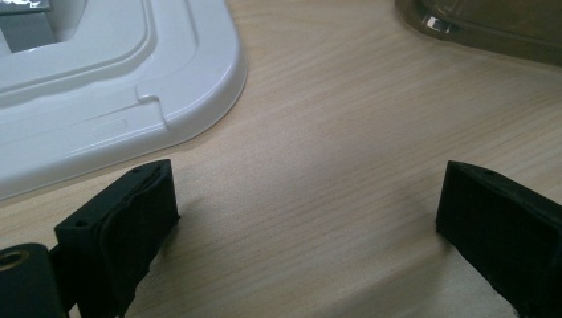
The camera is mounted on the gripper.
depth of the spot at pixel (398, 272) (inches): 3.7
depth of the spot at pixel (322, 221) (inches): 4.0
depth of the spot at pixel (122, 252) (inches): 2.5
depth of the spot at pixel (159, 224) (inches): 3.1
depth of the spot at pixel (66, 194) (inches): 4.1
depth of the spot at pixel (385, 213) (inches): 4.0
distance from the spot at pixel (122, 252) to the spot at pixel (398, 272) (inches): 3.2
